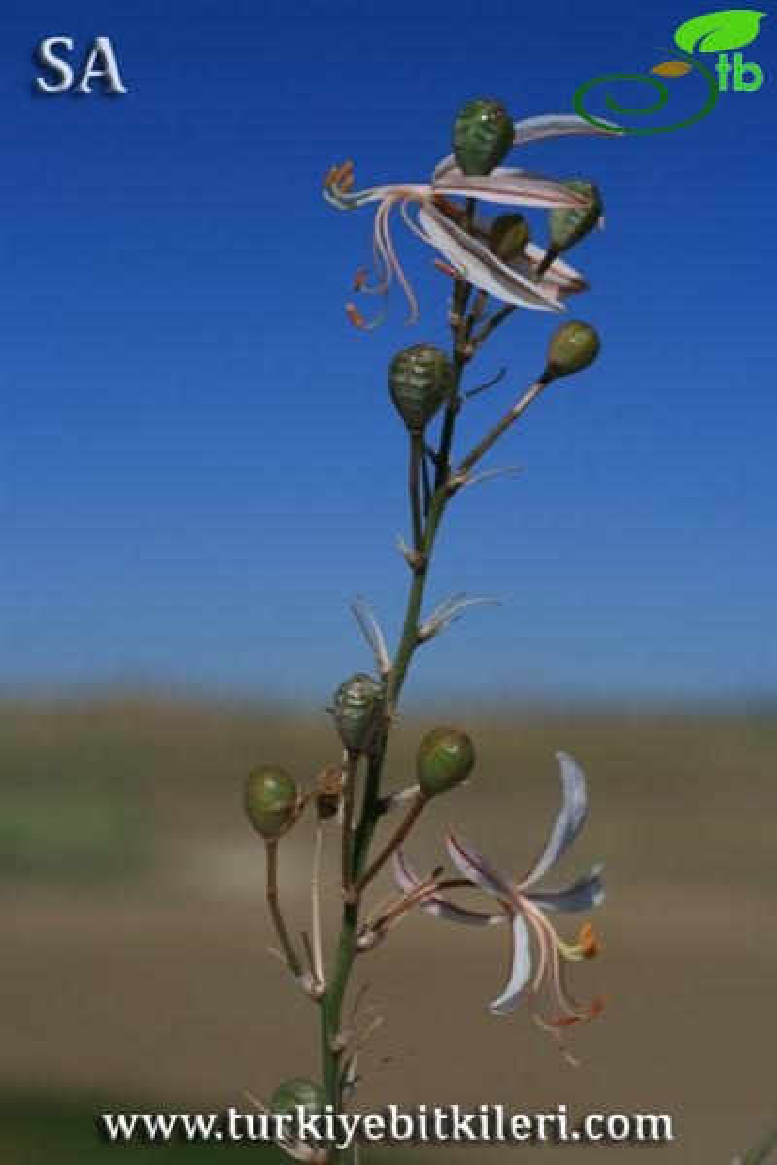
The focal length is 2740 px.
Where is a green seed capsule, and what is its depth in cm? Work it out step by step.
Position in the image: (420, 383)
Edge pixels: (412, 432), (424, 344)
Span in the image = √((424 - 412)² + (432 - 344)²) = 89 px
Actual span ≈ 1.1 cm
Depth = focal length · actual span / span in the image = 2740 · 1.1 / 89 = 33.9 cm
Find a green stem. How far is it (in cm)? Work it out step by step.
Position in the image: (391, 707)
Edge pixels: (337, 1158), (469, 210)
Span in the image = √((469 - 337)² + (1158 - 210)²) = 957 px
Actual span ≈ 11.6 cm
Depth = focal length · actual span / span in the image = 2740 · 11.6 / 957 = 33.2 cm
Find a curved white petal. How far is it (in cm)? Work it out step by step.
Position in the image: (540, 133)
Edge pixels: (436, 166), (612, 123)
Span in the image = √((612 - 436)² + (166 - 123)²) = 181 px
Actual span ≈ 2.3 cm
Depth = focal length · actual span / span in the image = 2740 · 2.3 / 181 = 34.8 cm
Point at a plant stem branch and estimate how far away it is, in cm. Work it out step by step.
Position in the image: (276, 909)
Edge pixels: (267, 841), (296, 977)
Span in the image = √((296 - 267)² + (977 - 841)²) = 139 px
Actual span ≈ 1.7 cm
Depth = focal length · actual span / span in the image = 2740 · 1.7 / 139 = 33.5 cm
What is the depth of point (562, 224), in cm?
34.1
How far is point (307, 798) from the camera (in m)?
0.333
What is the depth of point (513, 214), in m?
0.342
